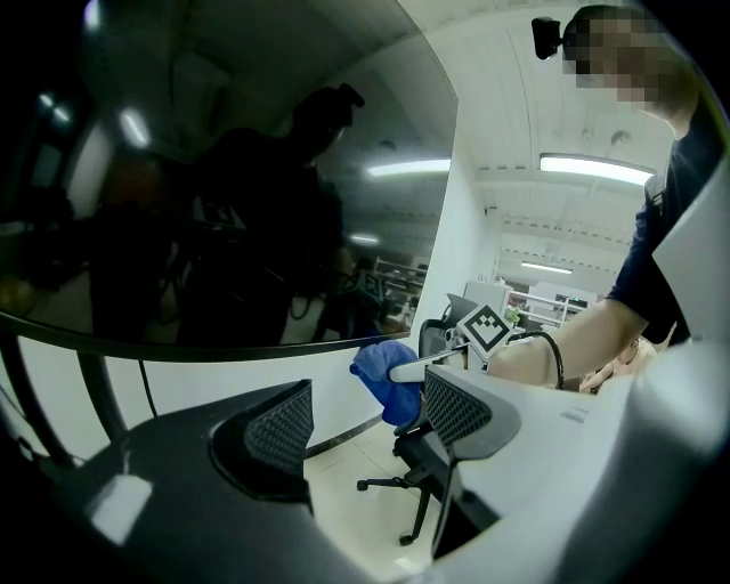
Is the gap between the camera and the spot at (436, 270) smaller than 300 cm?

Yes.

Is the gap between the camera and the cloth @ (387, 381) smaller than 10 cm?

No.

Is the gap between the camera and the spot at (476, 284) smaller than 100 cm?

No.

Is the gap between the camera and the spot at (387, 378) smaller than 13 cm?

No.

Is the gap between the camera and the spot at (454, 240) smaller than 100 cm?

No.

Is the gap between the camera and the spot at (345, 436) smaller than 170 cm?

Yes.

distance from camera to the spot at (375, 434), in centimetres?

107.2 cm.

